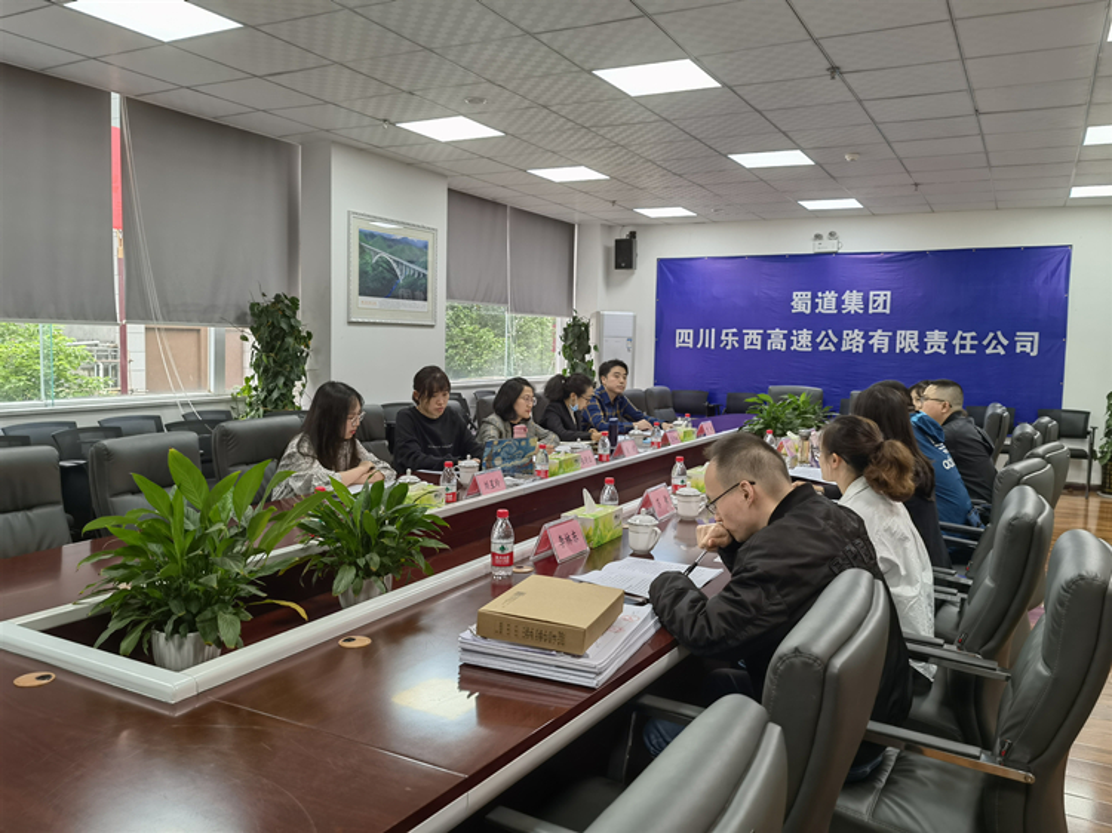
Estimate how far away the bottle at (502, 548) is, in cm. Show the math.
Edges: (502, 508), (502, 579)
Real size ≈ 19.5 cm
Size in the image = 579 - 508 = 71 px
Focal length ≈ 870 px
Depth = focal length · real size / size in the image = 870 · 19.5 / 71 = 238.9 cm
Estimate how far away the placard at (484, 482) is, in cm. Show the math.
Edges: (466, 496), (506, 486)
Real size ≈ 17.5 cm
Size in the image = √((506 - 466)² + (496 - 486)²) = 41 px
Depth = focal length · real size / size in the image = 870 · 17.5 / 41 = 371.3 cm
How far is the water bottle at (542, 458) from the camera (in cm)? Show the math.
Edges: (541, 442), (541, 478)
Real size ≈ 16.4 cm
Size in the image = 478 - 442 = 36 px
Depth = focal length · real size / size in the image = 870 · 16.4 / 36 = 396.3 cm
